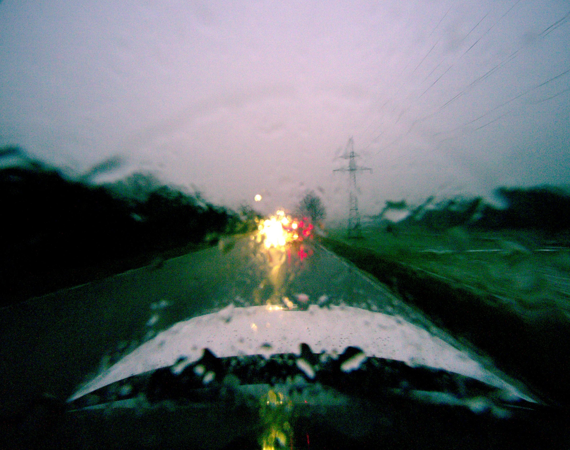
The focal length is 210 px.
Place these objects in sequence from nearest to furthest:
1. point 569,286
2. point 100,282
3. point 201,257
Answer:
point 100,282, point 201,257, point 569,286

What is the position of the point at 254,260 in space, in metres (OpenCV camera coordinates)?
(-1.55, 1.60, 9.46)

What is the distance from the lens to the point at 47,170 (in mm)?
9656

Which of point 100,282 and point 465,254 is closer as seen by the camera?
point 100,282

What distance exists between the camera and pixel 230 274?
6.95m

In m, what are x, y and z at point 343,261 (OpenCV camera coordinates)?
(2.25, 1.53, 8.78)

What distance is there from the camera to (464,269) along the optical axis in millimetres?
20331

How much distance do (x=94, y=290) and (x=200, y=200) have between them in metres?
20.2

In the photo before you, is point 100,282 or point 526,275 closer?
point 100,282

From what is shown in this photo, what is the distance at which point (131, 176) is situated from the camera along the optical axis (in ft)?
51.9

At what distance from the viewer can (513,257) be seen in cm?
2677

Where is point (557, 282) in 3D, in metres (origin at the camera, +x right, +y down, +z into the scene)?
(20.03, 4.37, 15.92)

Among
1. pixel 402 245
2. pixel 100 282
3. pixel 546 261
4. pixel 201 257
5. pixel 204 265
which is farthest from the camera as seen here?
pixel 402 245

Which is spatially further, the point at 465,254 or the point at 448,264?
the point at 465,254

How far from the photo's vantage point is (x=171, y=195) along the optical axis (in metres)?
20.6

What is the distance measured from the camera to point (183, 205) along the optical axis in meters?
21.8

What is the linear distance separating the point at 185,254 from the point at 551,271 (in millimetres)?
31159

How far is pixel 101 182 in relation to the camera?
43.4 ft

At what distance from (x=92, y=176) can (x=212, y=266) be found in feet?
35.5

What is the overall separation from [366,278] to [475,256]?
3142 cm

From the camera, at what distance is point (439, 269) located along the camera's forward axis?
2069cm

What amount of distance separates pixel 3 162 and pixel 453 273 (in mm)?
29076

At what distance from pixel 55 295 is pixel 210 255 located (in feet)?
20.3
